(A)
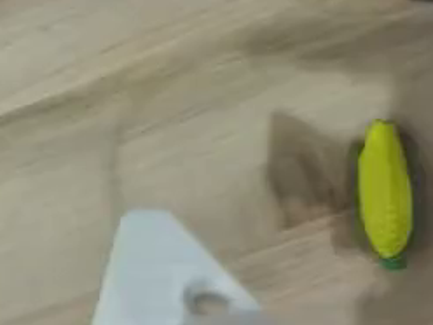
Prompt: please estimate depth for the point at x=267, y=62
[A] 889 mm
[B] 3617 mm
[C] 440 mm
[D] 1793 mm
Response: [C] 440 mm

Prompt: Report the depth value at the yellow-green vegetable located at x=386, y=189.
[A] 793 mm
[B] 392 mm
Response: [B] 392 mm

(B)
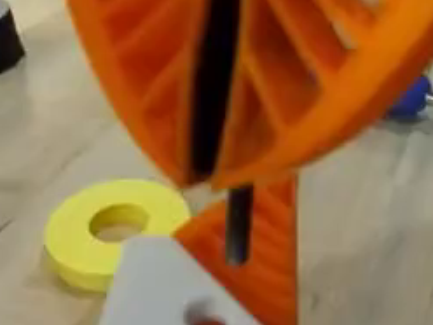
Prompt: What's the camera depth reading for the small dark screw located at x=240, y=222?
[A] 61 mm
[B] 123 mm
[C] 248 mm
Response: [B] 123 mm

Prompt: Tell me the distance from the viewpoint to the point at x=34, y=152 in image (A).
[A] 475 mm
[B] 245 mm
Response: [A] 475 mm

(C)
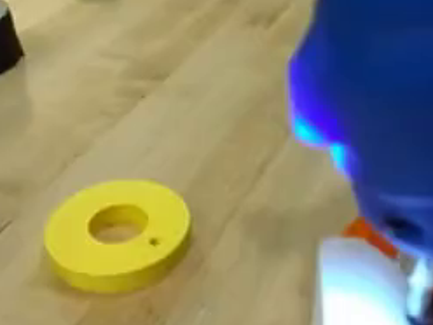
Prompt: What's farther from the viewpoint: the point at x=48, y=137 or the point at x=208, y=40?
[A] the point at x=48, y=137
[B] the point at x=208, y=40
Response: [B] the point at x=208, y=40

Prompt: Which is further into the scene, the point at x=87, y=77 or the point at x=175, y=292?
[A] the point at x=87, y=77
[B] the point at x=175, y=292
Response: [A] the point at x=87, y=77

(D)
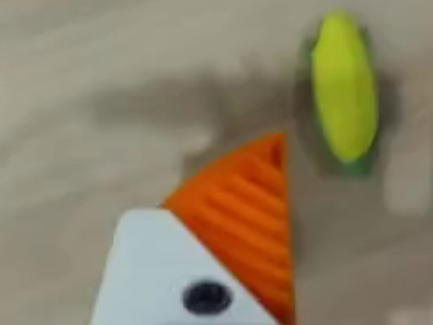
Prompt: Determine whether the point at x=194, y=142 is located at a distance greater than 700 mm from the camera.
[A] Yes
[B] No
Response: [B] No

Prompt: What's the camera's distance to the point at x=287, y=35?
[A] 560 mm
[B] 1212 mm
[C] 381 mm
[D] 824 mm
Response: [C] 381 mm

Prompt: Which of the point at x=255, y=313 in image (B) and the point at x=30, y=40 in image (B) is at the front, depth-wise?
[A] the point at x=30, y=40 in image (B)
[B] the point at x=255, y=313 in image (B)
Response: [B] the point at x=255, y=313 in image (B)

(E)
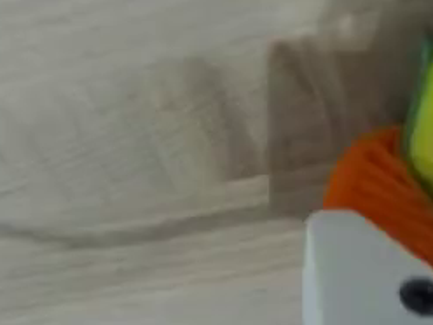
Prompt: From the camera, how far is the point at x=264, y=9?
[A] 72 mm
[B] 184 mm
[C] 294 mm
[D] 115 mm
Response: [B] 184 mm

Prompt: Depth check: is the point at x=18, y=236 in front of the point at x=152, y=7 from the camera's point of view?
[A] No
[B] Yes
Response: [A] No

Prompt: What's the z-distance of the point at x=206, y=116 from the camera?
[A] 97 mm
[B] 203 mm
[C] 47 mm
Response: [B] 203 mm

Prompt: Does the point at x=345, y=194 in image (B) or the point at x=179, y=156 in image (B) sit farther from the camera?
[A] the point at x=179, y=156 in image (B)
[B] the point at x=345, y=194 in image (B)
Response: [B] the point at x=345, y=194 in image (B)

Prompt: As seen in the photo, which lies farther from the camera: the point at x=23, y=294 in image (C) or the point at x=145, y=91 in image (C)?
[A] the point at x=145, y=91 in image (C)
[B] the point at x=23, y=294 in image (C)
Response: [A] the point at x=145, y=91 in image (C)

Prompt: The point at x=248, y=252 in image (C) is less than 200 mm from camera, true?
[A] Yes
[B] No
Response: [B] No

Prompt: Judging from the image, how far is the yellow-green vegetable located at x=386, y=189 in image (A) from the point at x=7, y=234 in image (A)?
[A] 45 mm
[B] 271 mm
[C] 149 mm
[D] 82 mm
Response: [B] 271 mm

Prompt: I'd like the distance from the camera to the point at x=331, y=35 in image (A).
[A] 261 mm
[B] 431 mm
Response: [B] 431 mm

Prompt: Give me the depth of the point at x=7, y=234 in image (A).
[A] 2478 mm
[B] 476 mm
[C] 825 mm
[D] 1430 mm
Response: [B] 476 mm

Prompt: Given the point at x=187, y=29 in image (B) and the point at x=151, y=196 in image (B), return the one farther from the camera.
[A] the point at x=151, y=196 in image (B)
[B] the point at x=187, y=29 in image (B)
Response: [A] the point at x=151, y=196 in image (B)

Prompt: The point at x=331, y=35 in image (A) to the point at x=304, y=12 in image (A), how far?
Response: 24 mm

